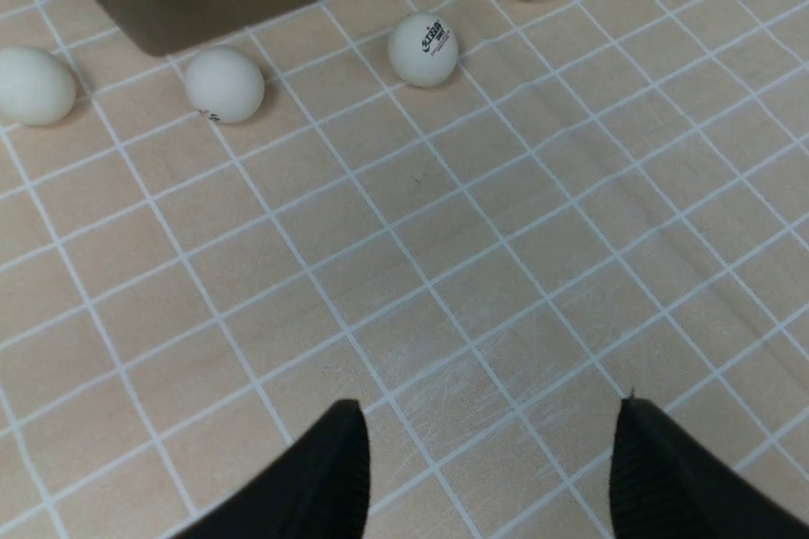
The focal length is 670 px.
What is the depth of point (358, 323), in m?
0.34
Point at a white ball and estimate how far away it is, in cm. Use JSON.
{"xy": [423, 42], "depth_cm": 37.8}
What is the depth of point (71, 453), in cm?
29.7
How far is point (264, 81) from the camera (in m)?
0.37
